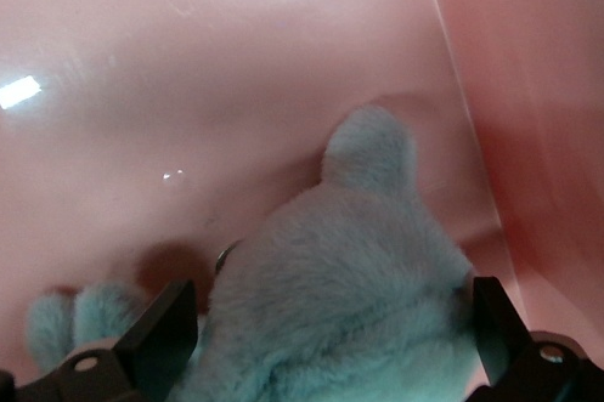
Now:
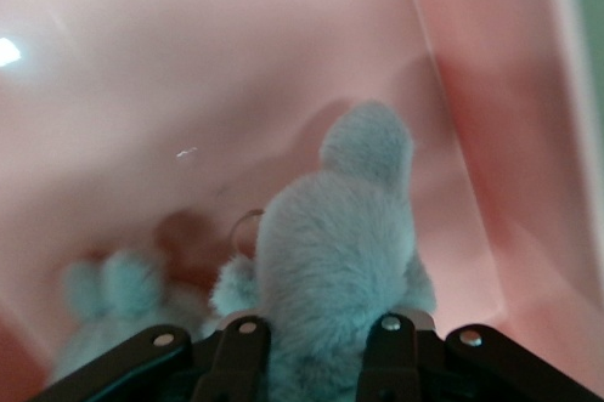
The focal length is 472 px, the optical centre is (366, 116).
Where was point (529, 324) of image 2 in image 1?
hidden
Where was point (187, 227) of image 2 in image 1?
[171, 260]
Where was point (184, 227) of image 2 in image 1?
[167, 260]
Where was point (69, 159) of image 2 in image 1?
[43, 180]
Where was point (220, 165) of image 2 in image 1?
[210, 191]
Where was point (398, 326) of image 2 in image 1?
on the gripper
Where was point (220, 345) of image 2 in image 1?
on the gripper
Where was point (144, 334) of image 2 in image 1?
on the gripper
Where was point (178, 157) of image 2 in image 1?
[163, 180]
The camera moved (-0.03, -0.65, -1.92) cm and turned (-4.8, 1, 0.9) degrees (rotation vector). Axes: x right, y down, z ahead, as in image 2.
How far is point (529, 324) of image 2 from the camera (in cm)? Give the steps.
Same point in image 1: hidden, so can't triangulate
Depth ≈ 21.8 cm
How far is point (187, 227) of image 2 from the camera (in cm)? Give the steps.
Same point in image 1: (171, 260)
Lens distortion: small
Without the rotation = (171, 260) rotated by (4.8, -1, -0.9) degrees = (168, 222)
Parallax in x = 168 - 187 = -19 px
Pixels from centre = 168 - 366 = -198 px
Depth = (focal length · move right - pixels from centre · move ahead) / parallax = (472 · (-0.03) - (-198) · (-1.92)) / (-19) = (-14.16 - 380.16) / (-19) = -394.32 / (-19) = 20.8 cm
